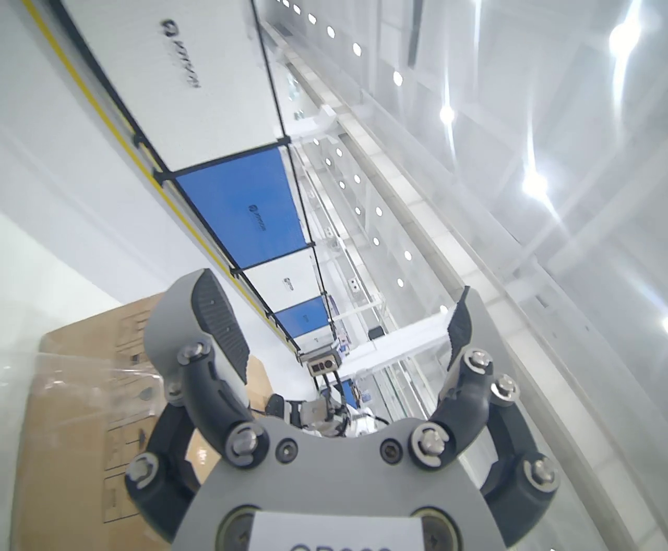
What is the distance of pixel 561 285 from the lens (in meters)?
6.726

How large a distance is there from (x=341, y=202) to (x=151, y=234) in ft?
32.962

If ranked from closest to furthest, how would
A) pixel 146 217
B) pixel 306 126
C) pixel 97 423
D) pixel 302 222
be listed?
pixel 97 423 → pixel 146 217 → pixel 302 222 → pixel 306 126

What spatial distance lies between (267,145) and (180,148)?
69.7cm

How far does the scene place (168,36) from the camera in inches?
55.11

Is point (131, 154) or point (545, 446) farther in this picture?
point (545, 446)

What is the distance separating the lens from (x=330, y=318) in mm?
5503

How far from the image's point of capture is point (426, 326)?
7667 millimetres

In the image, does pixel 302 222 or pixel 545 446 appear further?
pixel 545 446

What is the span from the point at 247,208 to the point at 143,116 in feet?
3.672

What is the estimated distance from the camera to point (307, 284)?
163.82 inches

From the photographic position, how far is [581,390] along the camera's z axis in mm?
6489

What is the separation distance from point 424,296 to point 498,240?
292.6cm

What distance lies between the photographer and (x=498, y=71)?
20.436 ft

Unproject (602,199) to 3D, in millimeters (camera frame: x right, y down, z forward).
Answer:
(5963, -1740, 5243)

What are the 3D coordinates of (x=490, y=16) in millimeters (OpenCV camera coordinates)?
(3795, -6613, 5715)

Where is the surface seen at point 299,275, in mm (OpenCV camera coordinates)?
(-647, 8, 3900)

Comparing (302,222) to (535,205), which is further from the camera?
(535,205)

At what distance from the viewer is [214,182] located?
2.277 meters

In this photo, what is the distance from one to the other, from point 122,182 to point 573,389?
1023.4 centimetres

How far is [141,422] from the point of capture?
0.216 metres

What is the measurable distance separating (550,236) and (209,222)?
8129 millimetres

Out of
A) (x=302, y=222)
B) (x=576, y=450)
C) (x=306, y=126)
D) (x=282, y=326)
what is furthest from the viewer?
(x=306, y=126)
